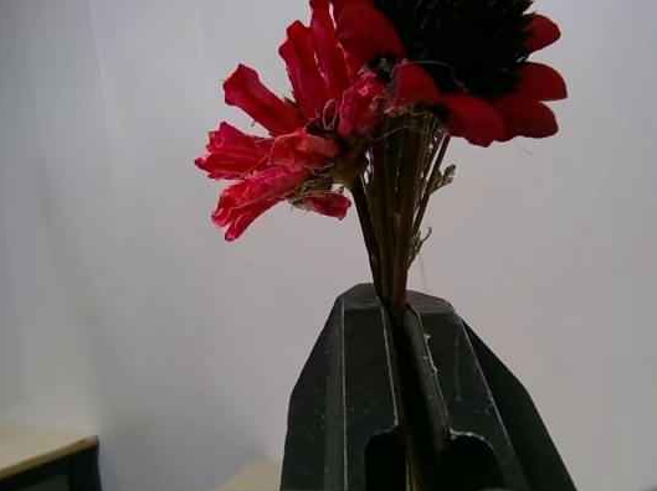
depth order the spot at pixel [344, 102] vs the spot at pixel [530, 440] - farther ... the spot at pixel [344, 102]
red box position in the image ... no red box in this image
